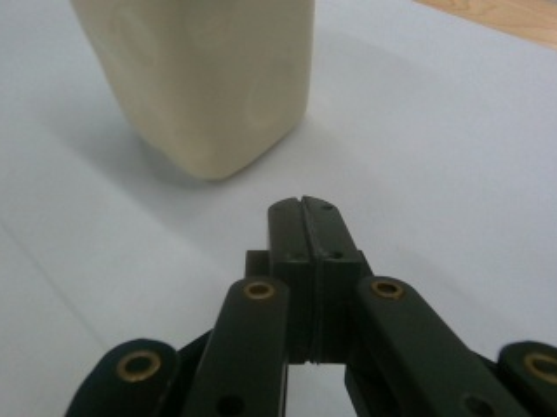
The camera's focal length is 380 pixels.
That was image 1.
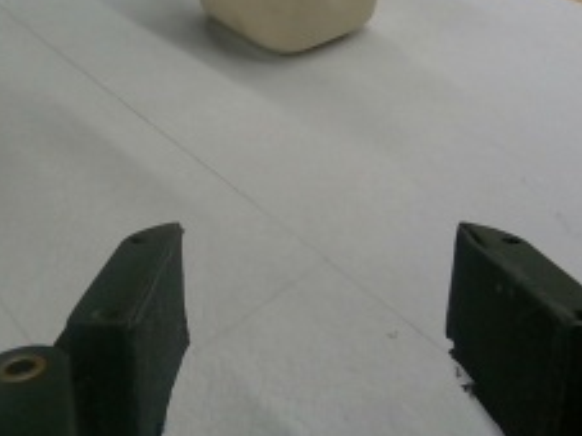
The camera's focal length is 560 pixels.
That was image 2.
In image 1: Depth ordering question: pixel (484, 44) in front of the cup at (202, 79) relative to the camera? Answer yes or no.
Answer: no
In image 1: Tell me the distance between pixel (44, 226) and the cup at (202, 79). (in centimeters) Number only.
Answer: 11.1
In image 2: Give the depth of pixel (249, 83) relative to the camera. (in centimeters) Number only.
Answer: 27.3
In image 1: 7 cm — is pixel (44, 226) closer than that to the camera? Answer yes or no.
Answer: no
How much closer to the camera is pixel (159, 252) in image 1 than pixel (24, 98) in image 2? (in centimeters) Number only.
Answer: 8.1
